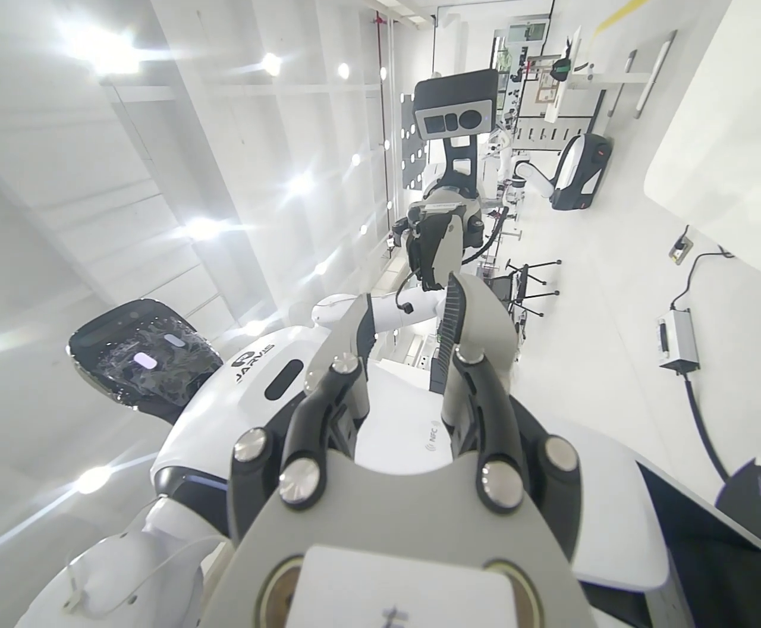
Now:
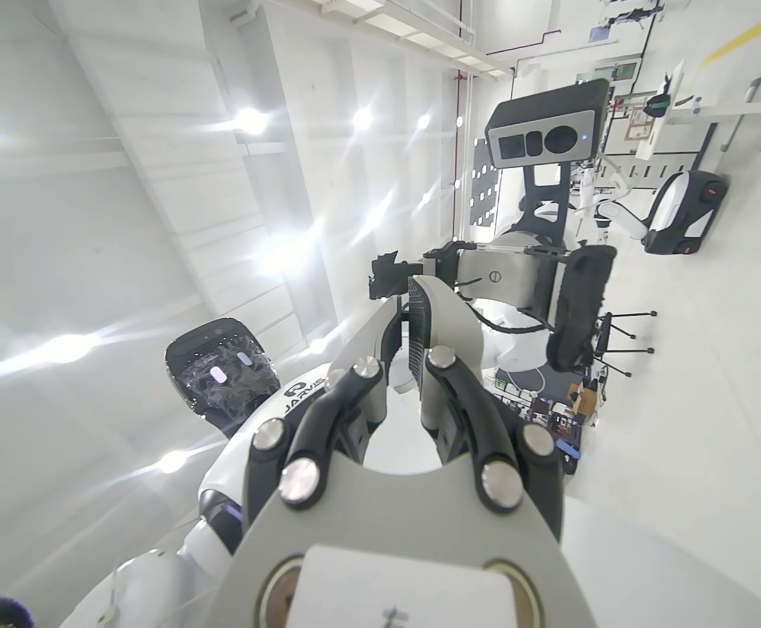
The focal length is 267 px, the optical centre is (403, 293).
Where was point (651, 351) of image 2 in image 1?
[557, 293]
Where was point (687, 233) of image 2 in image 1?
[583, 190]
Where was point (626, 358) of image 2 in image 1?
[539, 302]
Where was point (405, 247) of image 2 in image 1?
[339, 215]
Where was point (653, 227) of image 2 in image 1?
[558, 186]
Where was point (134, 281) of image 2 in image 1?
out of view
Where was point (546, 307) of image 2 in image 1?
moved
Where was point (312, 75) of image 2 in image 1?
out of view
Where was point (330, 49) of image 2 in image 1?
out of view
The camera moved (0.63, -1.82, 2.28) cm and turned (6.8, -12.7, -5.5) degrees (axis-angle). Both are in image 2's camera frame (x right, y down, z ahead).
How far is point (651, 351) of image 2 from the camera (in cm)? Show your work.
In image 1: (557, 293)
Lens distortion: small
Corrected for the turn = (557, 293) rotated by (-6.8, 12.7, 5.5) degrees = (649, 349)
Parallax in x = 649 - 651 = -2 px, too small to triangulate
Depth by eye ≈ 219.1 cm
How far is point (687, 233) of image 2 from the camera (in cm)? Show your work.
In image 1: (583, 190)
Lens distortion: small
Corrected for the turn = (583, 190) rotated by (-6.8, 12.7, 5.5) degrees = (686, 231)
Parallax in y = 231 - 233 = -2 px, too small to triangulate
Depth by eye ≈ 179.2 cm
